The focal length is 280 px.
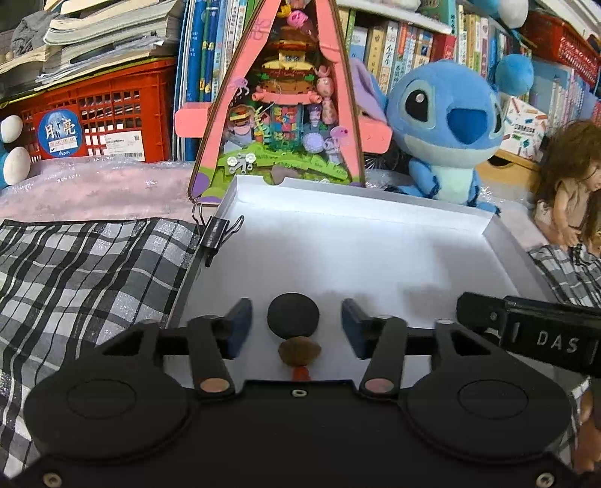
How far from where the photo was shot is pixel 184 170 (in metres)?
0.316

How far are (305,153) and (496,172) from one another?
13.51 inches

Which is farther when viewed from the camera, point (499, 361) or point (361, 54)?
point (361, 54)

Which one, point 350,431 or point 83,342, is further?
point 83,342

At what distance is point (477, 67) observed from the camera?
0.333m

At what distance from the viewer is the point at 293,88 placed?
23.1 cm

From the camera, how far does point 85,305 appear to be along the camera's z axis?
14.6cm

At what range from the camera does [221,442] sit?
4.1 cm

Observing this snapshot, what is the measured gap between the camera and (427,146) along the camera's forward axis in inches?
10.28

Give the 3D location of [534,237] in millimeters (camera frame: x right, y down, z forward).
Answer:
(368, 1, 322)

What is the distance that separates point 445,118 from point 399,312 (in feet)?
0.624

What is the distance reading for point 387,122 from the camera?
0.924ft

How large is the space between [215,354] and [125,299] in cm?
12.3

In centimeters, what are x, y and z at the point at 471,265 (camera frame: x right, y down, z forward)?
(17.3, 2.9, 24.1)

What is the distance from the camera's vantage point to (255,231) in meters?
0.236

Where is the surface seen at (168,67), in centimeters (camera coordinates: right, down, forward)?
(-15.7, -20.3, 26.6)

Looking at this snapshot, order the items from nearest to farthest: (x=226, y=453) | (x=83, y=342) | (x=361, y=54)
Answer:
(x=226, y=453)
(x=83, y=342)
(x=361, y=54)

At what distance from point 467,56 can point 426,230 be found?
0.325 metres

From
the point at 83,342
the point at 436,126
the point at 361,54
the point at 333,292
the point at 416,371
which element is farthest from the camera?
the point at 361,54

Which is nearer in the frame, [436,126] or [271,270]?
[271,270]

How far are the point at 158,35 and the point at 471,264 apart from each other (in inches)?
16.46

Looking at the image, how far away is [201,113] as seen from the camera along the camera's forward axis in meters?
0.260

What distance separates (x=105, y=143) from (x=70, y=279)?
227 mm
